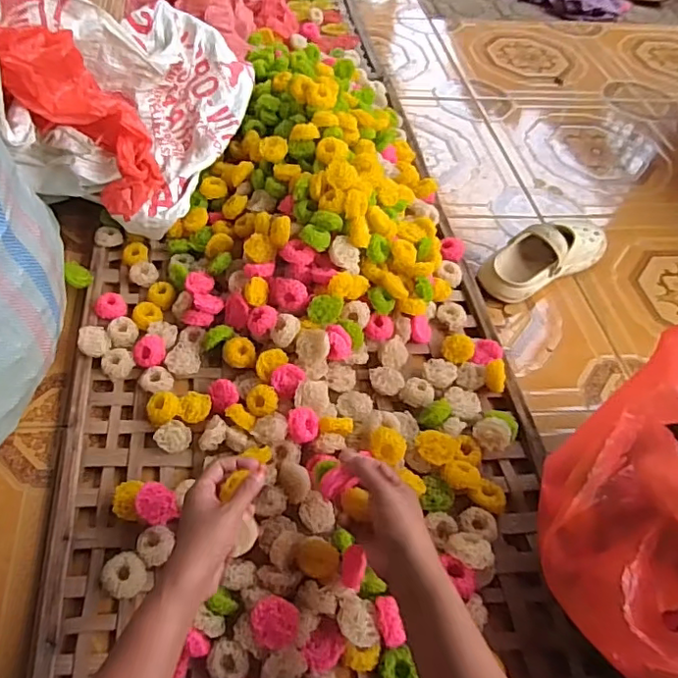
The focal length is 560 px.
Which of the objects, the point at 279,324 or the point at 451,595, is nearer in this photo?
the point at 451,595

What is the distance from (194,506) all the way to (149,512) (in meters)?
0.126

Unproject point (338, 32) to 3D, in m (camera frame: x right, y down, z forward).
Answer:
(-0.020, -0.795, 1.449)

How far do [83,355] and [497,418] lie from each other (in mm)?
545

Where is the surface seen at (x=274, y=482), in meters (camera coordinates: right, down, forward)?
(-0.084, 0.167, 0.658)

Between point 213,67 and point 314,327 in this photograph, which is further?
point 213,67

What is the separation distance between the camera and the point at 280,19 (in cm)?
137.1

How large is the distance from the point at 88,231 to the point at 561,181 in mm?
918

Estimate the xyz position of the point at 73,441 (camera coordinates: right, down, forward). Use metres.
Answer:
(-0.332, 0.125, 0.645)

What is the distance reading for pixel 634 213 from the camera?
1.151 m

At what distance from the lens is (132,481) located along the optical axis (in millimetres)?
623

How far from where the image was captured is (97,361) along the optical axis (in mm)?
717

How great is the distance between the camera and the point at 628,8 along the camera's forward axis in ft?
6.823

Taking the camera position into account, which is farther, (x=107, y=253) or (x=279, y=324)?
(x=107, y=253)

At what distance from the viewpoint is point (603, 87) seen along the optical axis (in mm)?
1468

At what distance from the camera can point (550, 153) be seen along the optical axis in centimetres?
126.1

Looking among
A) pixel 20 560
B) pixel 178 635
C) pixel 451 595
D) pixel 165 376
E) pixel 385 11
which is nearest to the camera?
pixel 178 635

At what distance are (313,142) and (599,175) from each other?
66.0cm

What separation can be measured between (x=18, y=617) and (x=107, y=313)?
15.65 inches

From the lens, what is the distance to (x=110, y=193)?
31.06 inches

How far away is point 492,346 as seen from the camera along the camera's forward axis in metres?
0.835

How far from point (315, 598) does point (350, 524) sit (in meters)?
0.088

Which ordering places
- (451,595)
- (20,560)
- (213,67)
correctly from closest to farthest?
(451,595)
(20,560)
(213,67)
